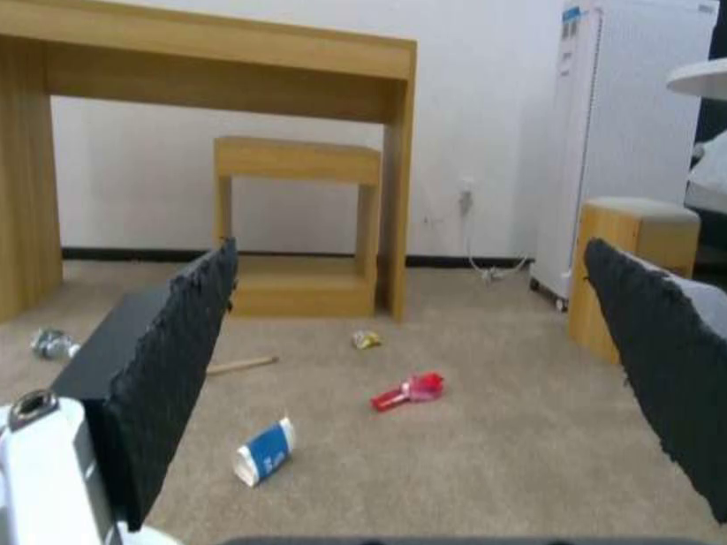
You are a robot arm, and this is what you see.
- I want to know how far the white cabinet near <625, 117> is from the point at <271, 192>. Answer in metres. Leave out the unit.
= 1.62
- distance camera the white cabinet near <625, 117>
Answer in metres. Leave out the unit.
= 1.72
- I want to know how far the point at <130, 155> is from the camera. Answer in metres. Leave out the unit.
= 2.00
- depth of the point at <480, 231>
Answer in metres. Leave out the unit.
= 2.34
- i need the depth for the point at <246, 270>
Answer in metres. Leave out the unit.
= 1.73
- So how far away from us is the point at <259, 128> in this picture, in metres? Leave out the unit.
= 2.08
